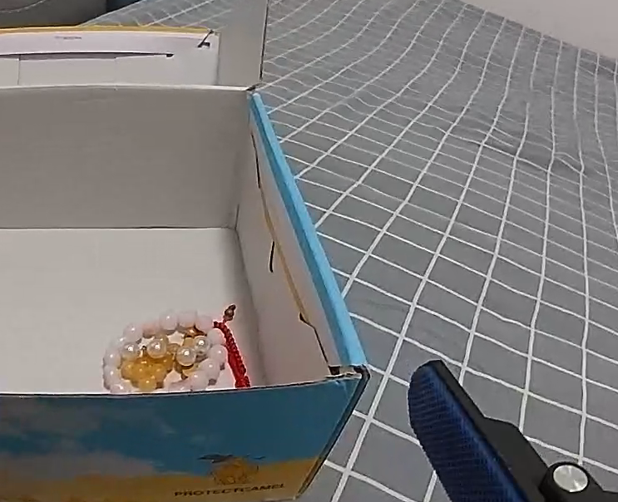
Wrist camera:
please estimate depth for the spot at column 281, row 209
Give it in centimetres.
26.0 centimetres.

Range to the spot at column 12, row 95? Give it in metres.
0.287 metres.

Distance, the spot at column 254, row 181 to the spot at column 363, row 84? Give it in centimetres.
48.2 centimetres.

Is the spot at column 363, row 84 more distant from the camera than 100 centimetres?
No.

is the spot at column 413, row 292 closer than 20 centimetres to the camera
No.

